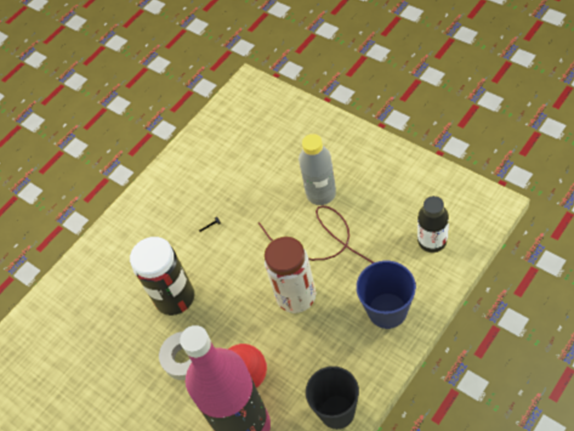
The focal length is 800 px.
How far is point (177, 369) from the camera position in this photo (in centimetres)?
115.5

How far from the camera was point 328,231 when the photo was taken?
1.264m

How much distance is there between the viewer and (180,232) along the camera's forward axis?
130.6 centimetres

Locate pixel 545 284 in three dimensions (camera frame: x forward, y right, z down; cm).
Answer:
(185.6, 60.4, 16.2)

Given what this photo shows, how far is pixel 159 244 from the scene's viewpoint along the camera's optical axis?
1.135 meters

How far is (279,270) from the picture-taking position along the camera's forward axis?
109.0cm

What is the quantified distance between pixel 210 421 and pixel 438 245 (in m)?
0.440

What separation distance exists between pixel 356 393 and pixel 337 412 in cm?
7.1

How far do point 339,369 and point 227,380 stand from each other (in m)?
0.191

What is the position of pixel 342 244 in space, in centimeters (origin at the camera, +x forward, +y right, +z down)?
(124.9, 8.8, 4.6)

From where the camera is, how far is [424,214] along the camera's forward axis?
1161mm

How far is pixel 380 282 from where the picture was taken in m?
1.169

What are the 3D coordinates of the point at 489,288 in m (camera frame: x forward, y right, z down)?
(1.871, 0.477, 0.171)

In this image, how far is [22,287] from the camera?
2052mm

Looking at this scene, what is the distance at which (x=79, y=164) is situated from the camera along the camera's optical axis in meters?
2.247

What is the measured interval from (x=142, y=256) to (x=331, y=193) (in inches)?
13.02
